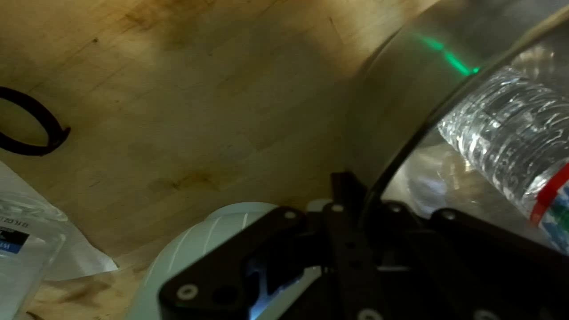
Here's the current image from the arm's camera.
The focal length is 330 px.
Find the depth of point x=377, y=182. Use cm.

12 centimeters.

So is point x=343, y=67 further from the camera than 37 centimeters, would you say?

Nope.

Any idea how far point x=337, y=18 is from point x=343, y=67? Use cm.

4 centimeters.

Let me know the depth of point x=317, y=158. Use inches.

12 inches.

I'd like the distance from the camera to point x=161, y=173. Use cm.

30 centimeters.

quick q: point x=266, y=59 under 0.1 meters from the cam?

Nope.

